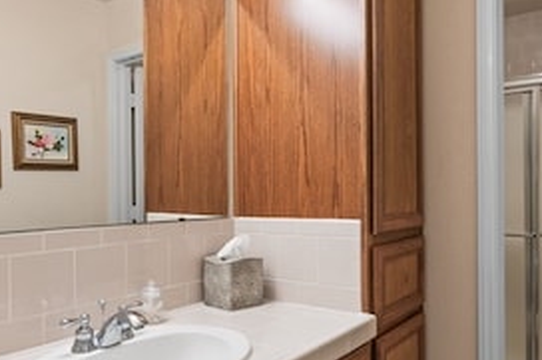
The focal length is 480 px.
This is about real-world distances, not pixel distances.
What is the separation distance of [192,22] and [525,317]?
7.95 ft

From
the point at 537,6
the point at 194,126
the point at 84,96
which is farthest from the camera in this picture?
the point at 537,6

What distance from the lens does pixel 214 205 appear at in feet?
5.26

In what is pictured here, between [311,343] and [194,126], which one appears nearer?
[311,343]

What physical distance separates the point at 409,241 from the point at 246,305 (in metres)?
0.59

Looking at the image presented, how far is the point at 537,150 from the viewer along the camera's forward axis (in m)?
2.69

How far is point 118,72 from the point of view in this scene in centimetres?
134

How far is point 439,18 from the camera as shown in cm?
170

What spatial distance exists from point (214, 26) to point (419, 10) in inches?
29.2

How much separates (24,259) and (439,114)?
4.47 feet

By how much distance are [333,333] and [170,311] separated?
516 mm

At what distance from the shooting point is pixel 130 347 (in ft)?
3.69

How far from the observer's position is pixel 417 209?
1651mm

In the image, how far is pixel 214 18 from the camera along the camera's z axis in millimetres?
1627

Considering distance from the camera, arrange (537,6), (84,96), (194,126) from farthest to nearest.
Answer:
(537,6) → (194,126) → (84,96)

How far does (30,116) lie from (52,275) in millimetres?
379

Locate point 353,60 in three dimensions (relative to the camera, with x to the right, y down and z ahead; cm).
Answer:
(24, -34, 138)

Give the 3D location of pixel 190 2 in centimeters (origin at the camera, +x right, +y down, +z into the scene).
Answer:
(-25, -56, 155)

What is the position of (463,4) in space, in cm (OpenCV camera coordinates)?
(67, -60, 165)

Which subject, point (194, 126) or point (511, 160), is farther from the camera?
point (511, 160)

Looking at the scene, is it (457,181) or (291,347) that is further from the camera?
(457,181)

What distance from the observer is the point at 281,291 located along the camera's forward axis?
153 cm

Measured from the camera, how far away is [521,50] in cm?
278
